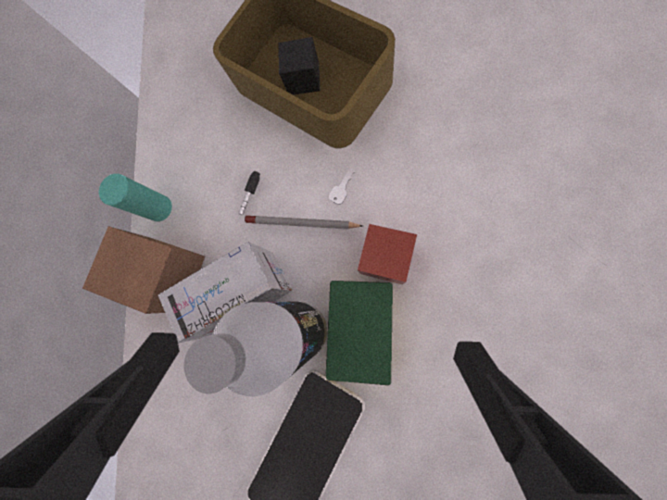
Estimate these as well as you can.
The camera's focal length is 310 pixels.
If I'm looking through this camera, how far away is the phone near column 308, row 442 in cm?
32.0 centimeters.
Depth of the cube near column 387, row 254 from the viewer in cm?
29.9 centimeters.
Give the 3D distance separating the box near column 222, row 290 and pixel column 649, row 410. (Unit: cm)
41.8 centimeters.
